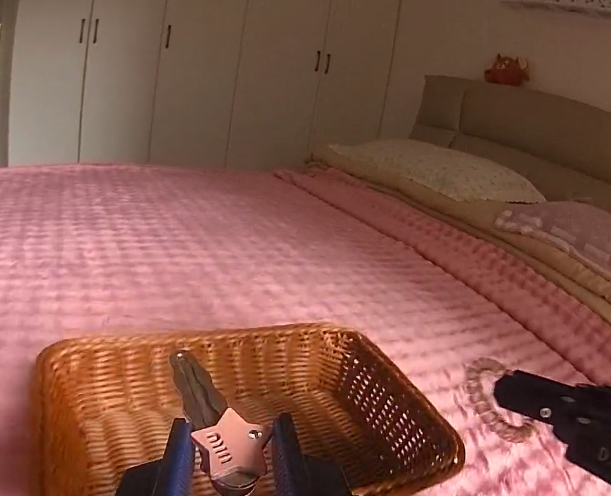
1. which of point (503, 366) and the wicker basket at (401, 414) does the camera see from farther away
Point (503, 366) is more distant.
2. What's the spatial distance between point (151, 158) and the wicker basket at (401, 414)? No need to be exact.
Straight line: 2.0 m.
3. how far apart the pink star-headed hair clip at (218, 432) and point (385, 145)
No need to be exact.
About 1.6 m.
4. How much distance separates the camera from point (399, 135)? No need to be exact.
Roughly 2.5 m.
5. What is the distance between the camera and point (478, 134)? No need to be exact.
1.7 m, roughly.
